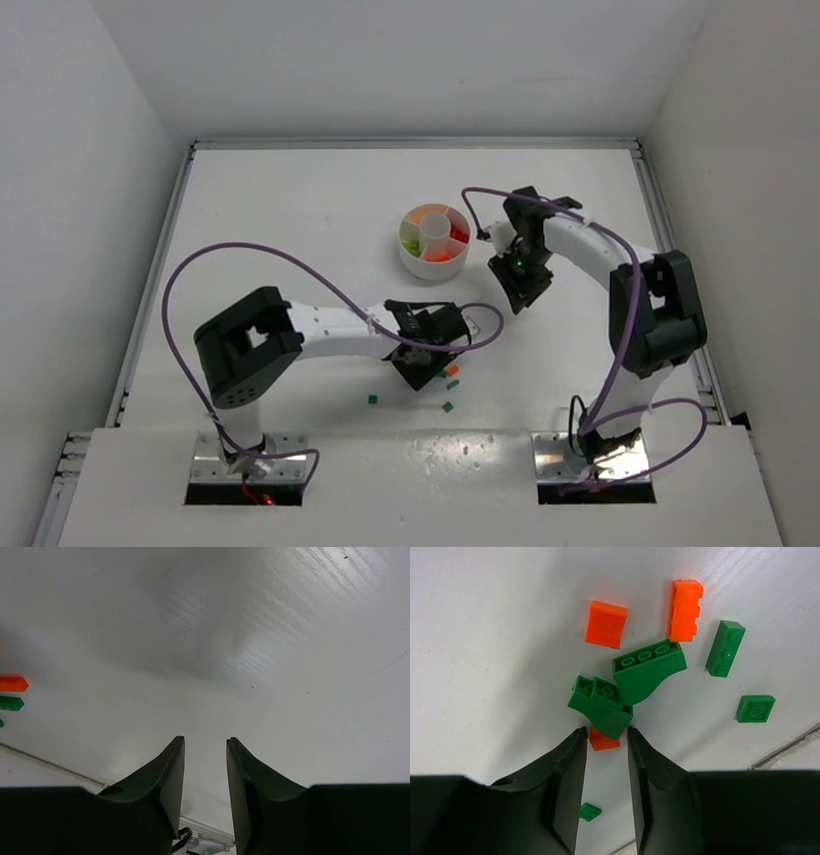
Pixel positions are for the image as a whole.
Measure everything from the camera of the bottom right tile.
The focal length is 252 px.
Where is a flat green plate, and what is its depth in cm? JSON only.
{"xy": [756, 708], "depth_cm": 13.6}
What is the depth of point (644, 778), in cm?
7.6
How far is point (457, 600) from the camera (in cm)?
10.6
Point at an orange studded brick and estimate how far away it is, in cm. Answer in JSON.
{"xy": [686, 601], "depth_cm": 10.1}
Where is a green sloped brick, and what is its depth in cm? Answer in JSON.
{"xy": [601, 707], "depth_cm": 12.1}
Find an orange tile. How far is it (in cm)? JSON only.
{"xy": [606, 625], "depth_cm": 10.7}
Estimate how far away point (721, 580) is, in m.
0.10
